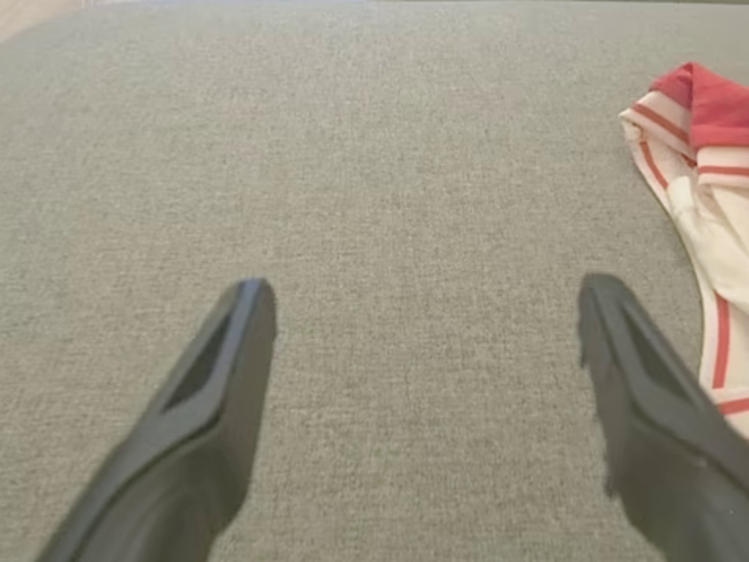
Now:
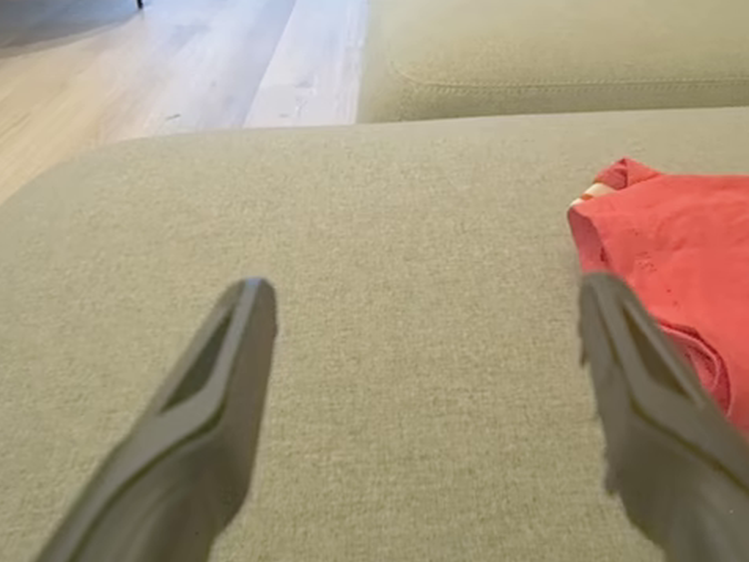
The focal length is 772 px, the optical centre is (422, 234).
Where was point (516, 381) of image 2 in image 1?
[545, 332]
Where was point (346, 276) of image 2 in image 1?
[349, 187]
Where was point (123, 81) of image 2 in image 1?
out of view
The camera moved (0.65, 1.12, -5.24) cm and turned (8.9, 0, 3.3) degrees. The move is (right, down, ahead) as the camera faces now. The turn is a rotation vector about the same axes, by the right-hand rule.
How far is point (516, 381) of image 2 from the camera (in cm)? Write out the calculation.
Same point in image 1: (545, 332)
Lens distortion: small
Without the rotation = (545, 332) rotated by (-8.9, 0, -3.3) degrees = (558, 450)
Parallax in y = 450 − 381 = 69 px
Pixels from centre = 450 − 234 = 216 px
Depth = (focal length × move down − pixels from centre × move ahead) / parallax = (772 × 1.12 − 216 × (-5.24)) / 69 = (864.64 − (-1131.84)) / 69 = 1996.48 / 69 = 28.9 cm
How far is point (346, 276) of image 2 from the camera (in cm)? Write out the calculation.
Same point in image 1: (349, 187)
Lens distortion: small
Without the rotation = (349, 187) rotated by (-8.9, 0, -3.3) degrees = (350, 311)
Parallax in y = 311 − 276 = 35 px
Pixels from centre = 311 − 234 = 77 px
Depth = (focal length × move down − pixels from centre × move ahead) / parallax = (772 × 1.12 − 77 × (-5.24)) / 35 = (864.64 − (-403.48)) / 35 = 1268.12 / 35 = 36.2 cm
